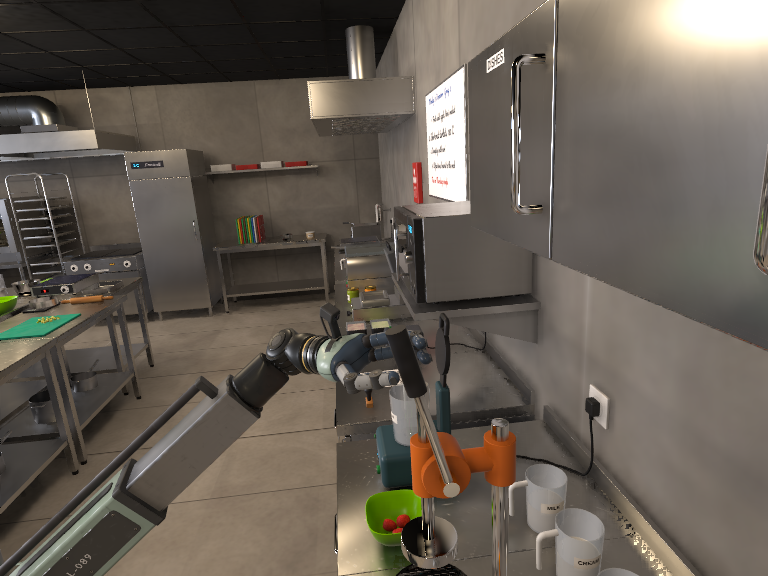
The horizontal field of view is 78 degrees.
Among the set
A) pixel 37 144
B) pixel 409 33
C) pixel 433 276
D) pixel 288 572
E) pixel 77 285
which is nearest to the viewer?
pixel 433 276

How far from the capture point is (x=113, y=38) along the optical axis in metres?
3.86

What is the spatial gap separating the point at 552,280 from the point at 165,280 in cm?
536.0

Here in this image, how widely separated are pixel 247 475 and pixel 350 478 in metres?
1.74

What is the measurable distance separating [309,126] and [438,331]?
5.50m

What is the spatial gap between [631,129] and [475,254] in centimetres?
100.4

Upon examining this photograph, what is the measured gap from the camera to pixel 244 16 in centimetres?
353.2

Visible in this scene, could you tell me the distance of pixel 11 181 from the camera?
597.6 centimetres

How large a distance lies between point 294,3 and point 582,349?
320.0cm

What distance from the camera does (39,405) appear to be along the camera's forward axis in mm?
3005

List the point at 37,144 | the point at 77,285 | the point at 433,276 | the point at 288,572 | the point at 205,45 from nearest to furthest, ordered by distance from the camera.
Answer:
the point at 433,276, the point at 288,572, the point at 77,285, the point at 205,45, the point at 37,144

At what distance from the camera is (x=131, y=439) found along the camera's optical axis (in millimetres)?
3247

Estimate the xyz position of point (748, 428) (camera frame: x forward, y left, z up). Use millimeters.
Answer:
(755, -580, -224)

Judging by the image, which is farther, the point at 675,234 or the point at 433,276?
the point at 433,276

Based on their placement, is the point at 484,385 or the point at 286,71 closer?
the point at 484,385

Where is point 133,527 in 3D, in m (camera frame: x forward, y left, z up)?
(0.726, 0.383, -0.366)

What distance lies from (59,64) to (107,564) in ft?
17.57

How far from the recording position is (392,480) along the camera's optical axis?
1231 millimetres

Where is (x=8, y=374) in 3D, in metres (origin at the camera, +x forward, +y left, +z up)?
(2.340, 1.852, -0.427)

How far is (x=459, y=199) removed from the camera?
235.7 centimetres

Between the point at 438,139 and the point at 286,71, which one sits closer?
the point at 438,139

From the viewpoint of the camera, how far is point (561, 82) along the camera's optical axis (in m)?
0.65

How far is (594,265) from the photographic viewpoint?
0.61 meters
